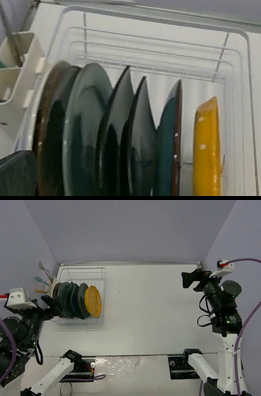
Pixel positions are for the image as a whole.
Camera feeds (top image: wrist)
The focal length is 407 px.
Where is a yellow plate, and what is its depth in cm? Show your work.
Position in the image: (207, 172)
Opposite edges: (193, 175), (222, 175)
Apparent size = 222 - 193 = 29 px
Actual size ≈ 3.0 cm
Depth = focal length * actual size / apparent size = 407 * 3.0 / 29 = 42.1 cm
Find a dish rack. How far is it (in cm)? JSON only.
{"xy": [243, 116], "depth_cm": 70.2}
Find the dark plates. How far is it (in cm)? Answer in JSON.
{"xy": [88, 157], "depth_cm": 42.8}
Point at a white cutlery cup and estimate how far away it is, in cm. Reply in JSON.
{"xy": [16, 78], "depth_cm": 53.7}
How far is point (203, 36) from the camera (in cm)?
81.0
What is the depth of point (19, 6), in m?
0.78
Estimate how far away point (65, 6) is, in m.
0.81
